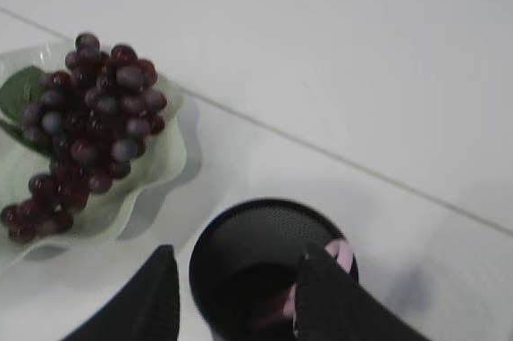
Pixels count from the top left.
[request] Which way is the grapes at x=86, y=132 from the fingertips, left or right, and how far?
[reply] 0.100 meters left, roughly.
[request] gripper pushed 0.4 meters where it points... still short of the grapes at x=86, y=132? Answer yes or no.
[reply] No.
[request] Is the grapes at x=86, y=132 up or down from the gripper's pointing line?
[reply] Move down.
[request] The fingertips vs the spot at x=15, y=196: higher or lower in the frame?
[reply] The fingertips are lower in the frame.
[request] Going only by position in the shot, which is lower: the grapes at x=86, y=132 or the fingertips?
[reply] In the shot, the fingertips appear lower than the grapes at x=86, y=132.
